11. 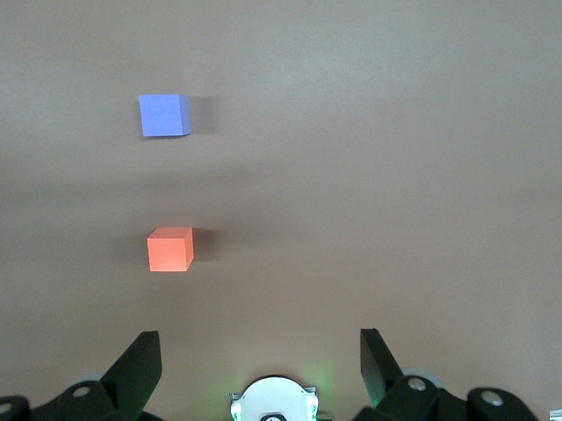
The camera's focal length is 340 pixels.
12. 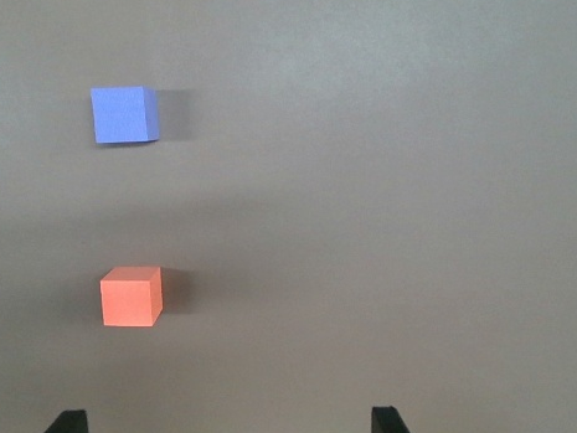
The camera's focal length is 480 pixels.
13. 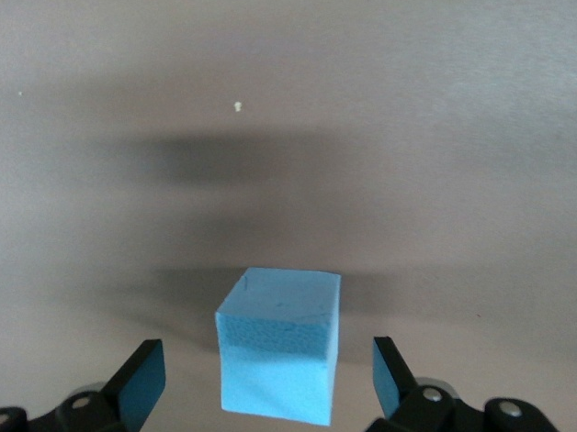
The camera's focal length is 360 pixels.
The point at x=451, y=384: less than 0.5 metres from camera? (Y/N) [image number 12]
N.
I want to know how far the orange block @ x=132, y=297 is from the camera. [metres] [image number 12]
0.578 metres.
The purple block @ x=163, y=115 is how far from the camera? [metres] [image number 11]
0.506 metres.
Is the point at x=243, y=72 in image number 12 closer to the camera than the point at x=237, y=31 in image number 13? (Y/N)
N.
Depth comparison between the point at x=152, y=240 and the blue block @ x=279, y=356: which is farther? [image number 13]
The point at x=152, y=240.
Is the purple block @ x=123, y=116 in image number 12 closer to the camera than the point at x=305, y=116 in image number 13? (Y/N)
N.
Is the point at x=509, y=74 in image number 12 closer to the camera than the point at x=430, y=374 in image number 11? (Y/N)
Y.
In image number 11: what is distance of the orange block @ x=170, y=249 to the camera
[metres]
0.567 metres.
